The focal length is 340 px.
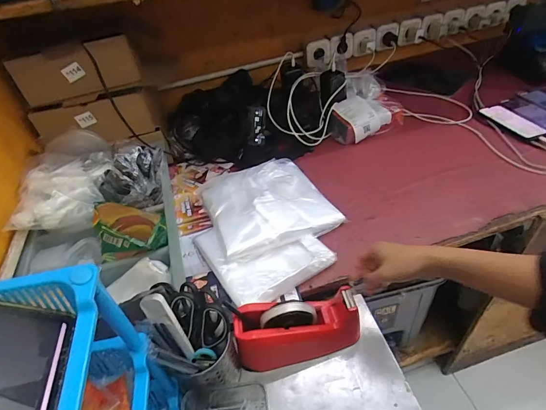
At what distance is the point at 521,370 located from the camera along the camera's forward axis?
1.18 metres

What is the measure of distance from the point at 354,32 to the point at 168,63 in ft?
2.08

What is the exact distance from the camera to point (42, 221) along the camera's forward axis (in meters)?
0.63

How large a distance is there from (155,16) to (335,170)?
67.8 centimetres

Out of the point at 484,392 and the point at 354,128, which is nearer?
the point at 354,128

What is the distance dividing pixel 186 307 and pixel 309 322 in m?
0.19

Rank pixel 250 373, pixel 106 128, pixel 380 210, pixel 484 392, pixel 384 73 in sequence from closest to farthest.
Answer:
1. pixel 250 373
2. pixel 380 210
3. pixel 106 128
4. pixel 484 392
5. pixel 384 73

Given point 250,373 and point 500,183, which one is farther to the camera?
point 500,183

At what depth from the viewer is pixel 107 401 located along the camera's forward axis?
372 millimetres

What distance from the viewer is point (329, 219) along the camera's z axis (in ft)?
2.35

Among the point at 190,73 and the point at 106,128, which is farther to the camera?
the point at 190,73

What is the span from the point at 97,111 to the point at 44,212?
304mm

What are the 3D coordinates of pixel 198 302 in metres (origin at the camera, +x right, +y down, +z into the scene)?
(-0.104, 0.136, 0.479)

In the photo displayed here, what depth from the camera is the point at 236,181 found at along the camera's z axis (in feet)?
2.62

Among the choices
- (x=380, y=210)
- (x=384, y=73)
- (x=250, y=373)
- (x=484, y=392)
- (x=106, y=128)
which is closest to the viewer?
(x=250, y=373)

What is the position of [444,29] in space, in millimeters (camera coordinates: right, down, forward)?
(618, -633, 1245)

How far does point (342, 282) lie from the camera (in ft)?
2.11

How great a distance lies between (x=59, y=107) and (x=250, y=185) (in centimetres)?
48.8

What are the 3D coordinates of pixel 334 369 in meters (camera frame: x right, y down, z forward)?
(0.099, 0.264, 0.553)

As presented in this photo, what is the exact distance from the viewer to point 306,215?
2.332ft

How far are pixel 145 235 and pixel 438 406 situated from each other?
3.707ft

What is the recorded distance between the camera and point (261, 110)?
0.93m

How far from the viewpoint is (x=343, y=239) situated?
2.304 feet
